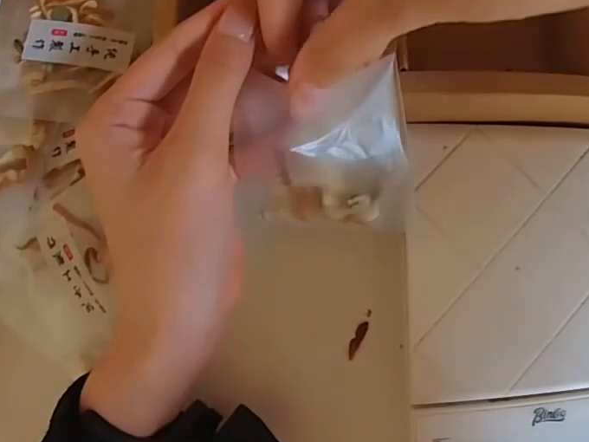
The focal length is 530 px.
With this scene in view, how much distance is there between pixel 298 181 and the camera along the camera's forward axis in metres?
0.199

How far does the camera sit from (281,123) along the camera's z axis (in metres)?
0.189

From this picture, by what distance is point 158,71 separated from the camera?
170mm

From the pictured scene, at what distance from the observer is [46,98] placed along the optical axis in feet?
0.706

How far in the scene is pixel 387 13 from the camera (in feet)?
0.417

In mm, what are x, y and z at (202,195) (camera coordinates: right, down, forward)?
(-28, -8, 161)

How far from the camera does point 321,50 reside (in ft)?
0.493

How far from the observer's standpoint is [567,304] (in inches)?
8.30

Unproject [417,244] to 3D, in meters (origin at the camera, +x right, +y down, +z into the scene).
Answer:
(0.051, 0.010, 0.218)

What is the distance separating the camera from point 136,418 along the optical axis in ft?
0.578

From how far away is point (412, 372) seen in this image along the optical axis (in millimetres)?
215
